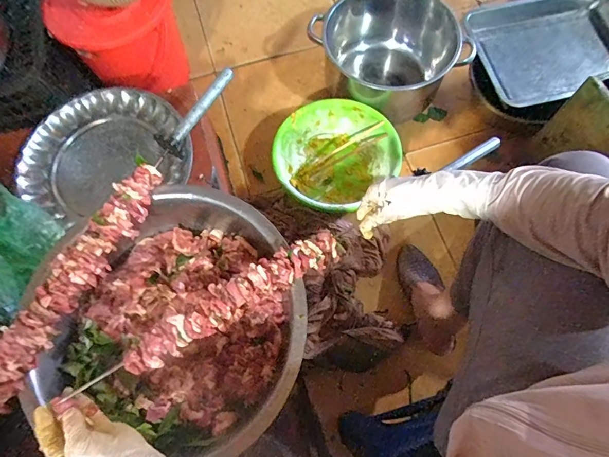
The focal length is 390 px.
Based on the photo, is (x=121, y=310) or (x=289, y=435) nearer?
(x=121, y=310)

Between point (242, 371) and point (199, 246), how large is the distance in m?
0.221

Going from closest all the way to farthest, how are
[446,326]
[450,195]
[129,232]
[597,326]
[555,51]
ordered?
[597,326]
[450,195]
[129,232]
[446,326]
[555,51]

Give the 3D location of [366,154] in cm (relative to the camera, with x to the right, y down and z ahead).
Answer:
(15.4, -18.4, 97.4)

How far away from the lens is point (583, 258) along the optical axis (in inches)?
16.40

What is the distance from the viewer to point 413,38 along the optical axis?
1.020 meters

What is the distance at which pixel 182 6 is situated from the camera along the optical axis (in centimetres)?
111.5

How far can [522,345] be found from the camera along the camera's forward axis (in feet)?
1.506

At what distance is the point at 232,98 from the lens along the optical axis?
3.397 feet

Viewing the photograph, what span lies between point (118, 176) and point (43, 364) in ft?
1.194

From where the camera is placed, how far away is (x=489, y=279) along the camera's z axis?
1.685 feet

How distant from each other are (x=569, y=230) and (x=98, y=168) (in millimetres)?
782

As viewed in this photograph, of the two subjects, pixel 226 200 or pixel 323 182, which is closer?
pixel 226 200

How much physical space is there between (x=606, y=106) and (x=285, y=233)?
0.637 m

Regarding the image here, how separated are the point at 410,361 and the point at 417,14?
816mm

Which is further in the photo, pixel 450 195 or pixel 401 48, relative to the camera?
pixel 401 48

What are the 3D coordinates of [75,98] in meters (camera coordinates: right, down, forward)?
(-0.457, -0.260, 0.781)

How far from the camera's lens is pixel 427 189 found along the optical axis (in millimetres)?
526

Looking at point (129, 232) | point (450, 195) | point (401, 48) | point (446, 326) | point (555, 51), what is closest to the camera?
point (450, 195)

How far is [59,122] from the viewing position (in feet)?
2.544

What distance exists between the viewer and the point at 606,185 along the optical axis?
15.16 inches

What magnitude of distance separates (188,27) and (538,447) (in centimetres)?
119.5

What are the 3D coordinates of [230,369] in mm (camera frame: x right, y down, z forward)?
(-116, 221, 615)
